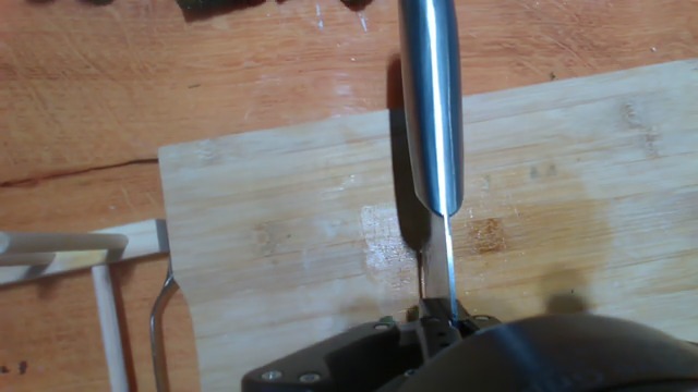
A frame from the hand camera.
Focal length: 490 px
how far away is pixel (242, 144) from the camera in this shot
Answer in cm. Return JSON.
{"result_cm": 28.7}
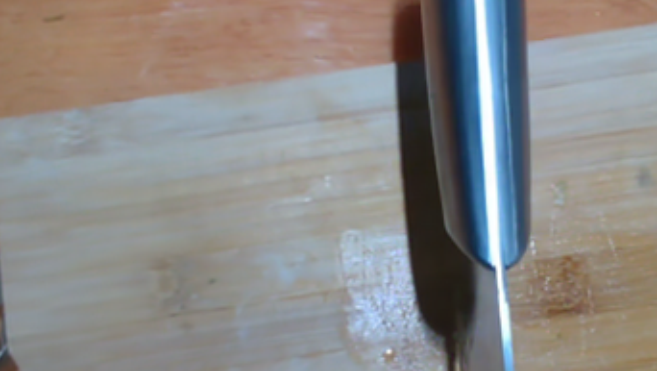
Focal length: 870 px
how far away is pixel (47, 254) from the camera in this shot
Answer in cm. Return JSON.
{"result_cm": 28.3}
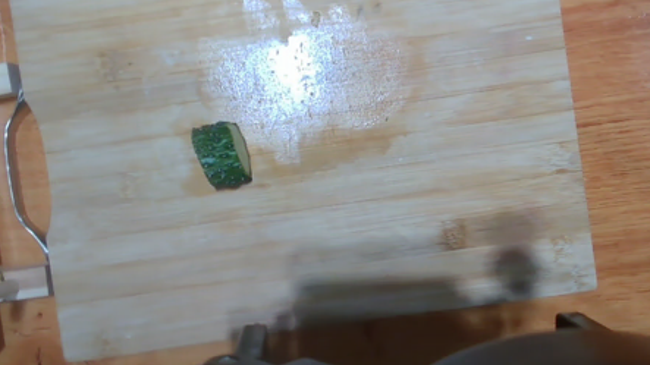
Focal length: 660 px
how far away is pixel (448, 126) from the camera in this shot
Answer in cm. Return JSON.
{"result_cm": 41.0}
